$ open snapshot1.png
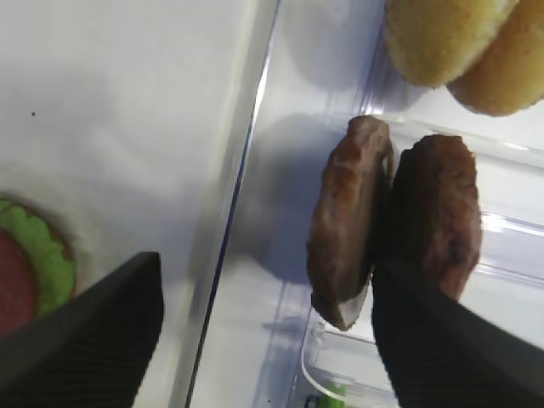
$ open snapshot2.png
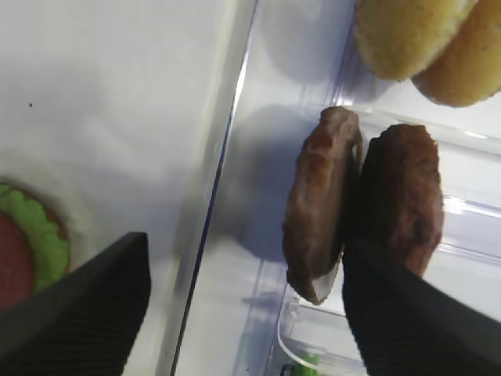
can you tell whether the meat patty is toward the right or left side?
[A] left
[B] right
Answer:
[B] right
